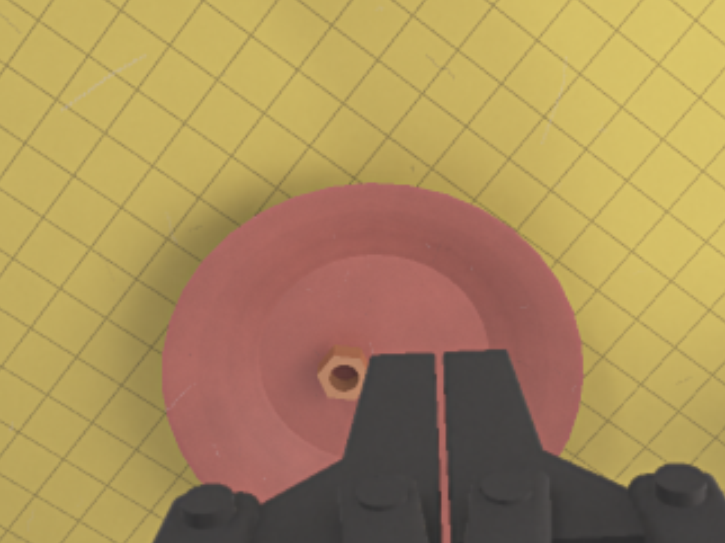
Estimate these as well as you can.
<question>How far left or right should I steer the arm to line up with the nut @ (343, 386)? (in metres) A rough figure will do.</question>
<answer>0.03 m left</answer>
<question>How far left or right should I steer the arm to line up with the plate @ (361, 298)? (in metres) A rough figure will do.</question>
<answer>0.03 m left</answer>
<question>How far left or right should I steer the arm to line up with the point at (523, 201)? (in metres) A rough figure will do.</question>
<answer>0.04 m right</answer>
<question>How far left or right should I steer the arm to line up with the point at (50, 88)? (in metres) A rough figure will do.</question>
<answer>0.14 m left</answer>
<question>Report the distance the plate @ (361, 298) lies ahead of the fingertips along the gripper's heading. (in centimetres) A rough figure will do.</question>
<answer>32 cm</answer>
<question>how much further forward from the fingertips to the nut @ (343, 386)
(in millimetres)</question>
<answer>317 mm</answer>
